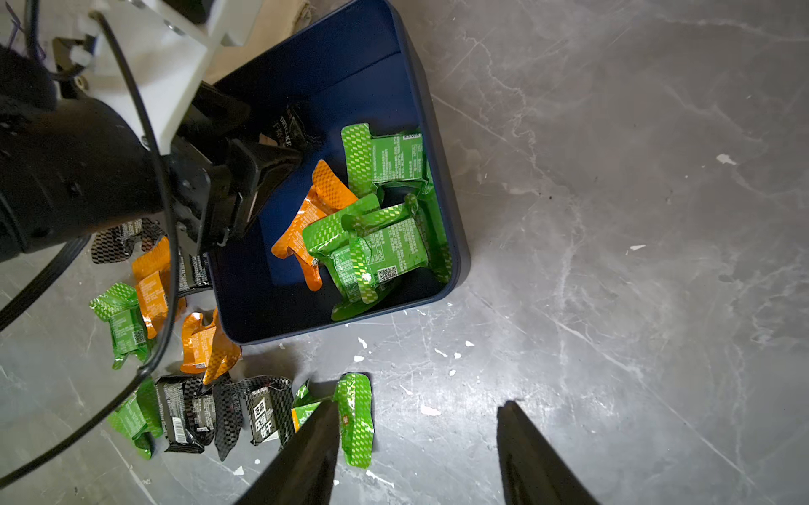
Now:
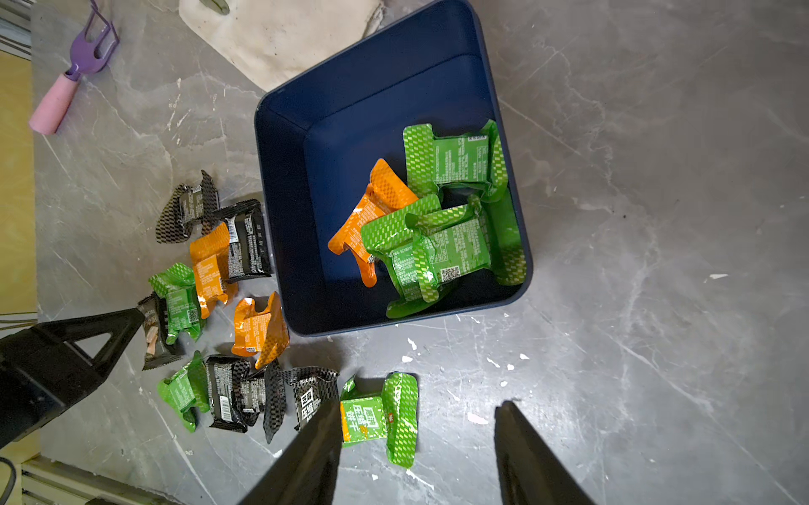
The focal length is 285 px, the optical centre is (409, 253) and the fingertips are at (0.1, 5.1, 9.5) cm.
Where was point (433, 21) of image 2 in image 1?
[353, 18]
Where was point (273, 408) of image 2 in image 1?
[227, 424]
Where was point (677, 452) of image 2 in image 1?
[615, 420]
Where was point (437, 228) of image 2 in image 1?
[373, 228]
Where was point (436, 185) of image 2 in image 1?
[375, 185]
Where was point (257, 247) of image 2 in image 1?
[200, 259]
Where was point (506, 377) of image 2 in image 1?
[454, 365]
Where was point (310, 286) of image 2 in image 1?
[257, 293]
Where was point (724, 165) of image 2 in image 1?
[635, 141]
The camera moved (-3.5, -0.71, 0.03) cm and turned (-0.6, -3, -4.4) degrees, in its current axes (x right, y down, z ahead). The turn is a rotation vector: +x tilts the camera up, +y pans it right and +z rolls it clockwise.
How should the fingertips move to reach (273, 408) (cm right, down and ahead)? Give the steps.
Same point in image 1: (227, 424)
Lens distortion: small
Without the rotation = (227, 424) rotated by (0.6, 3, 4.4) degrees = (236, 401)
Disparity in x = 236 - 273 = -37 px
Pixels from centre = 236 - 409 = -173 px
Depth = (focal length * move right - pixels from centre * move ahead) / disparity = (285 * (-3.5) - (-173) * 0.03) / (-37) = (-997.5 - (-5.19)) / (-37) = -992.31 / (-37) = 26.8 cm
Right of the camera ~ -12.8 cm
Down from the camera ~ 13.7 cm
Offset = (right, down, depth) - fingertips = (-12.8, 13.7, 26.8) - (0.1, 5.1, 9.5) = (-12.9, 8.6, 17.3) cm
Would the fingertips close on that exact spot? no
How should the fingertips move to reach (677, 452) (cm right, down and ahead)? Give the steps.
Same point in image 1: (615, 420)
Lens distortion: small
Without the rotation = (615, 420) rotated by (0.6, 3, 4.4) degrees = (623, 439)
Disparity in x = 623 - 677 = -54 px
Pixels from centre = 623 - 409 = 214 px
Depth = (focal length * move right - pixels from centre * move ahead) / disparity = (285 * (-3.5) - 214 * 0.03) / (-54) = (-997.5 - 6.42) / (-54) = -1003.92 / (-54) = 18.6 cm
Right of the camera ~ 17.6 cm
Down from the camera ~ 12.2 cm
Offset = (right, down, depth) - fingertips = (17.6, 12.2, 18.6) - (0.1, 5.1, 9.5) = (17.5, 7.1, 9.1) cm
Would the fingertips close on that exact spot? no
